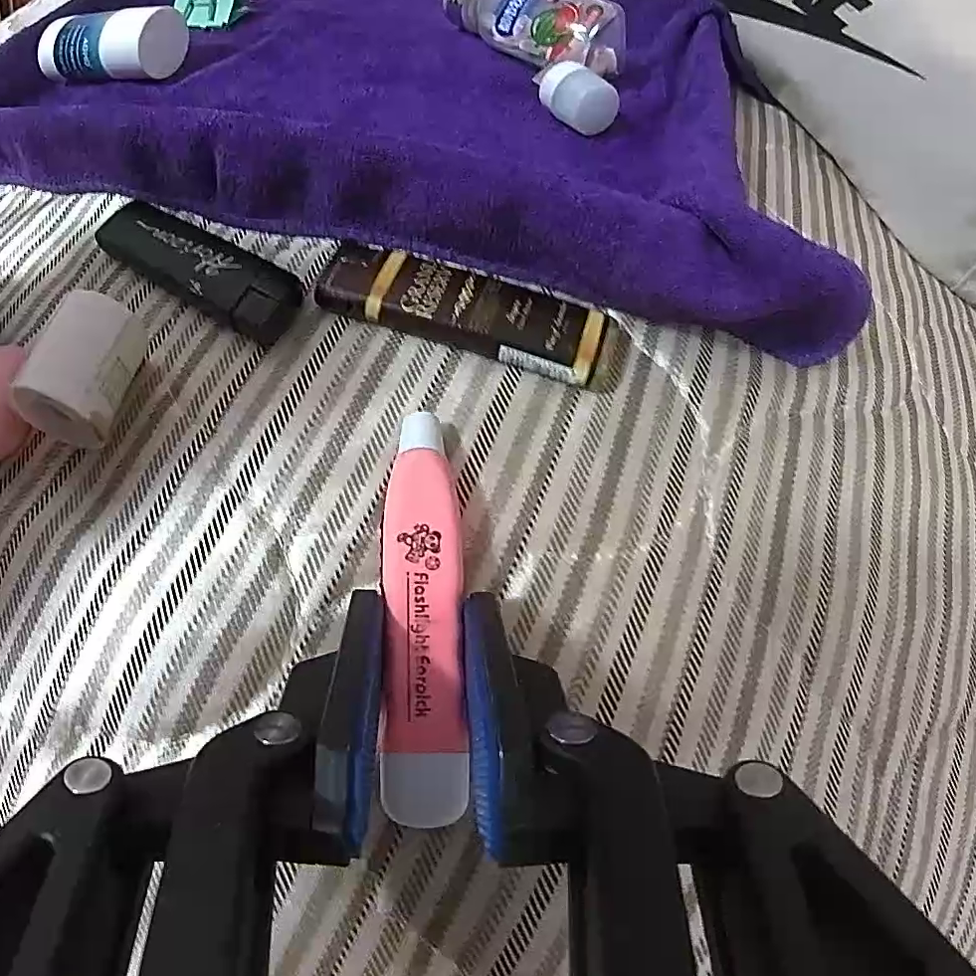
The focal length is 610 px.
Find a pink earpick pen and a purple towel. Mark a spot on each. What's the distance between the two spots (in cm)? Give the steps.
Pink earpick pen: pixel (420, 558), depth: about 12.1 cm
Purple towel: pixel (277, 122), depth: about 14.6 cm
Gap in the image plane: about 11.8 cm
Depth gap = 14.6 - 12.1 = 2.5 cm
Straight-line distance = sqrt(gap in the image plane^2 + depth gap^2) = sqrt(11.8^2 + 2.5^2) = 12.1 cm
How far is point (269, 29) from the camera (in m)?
0.24
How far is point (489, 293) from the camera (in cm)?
15.3
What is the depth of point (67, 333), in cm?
12.9
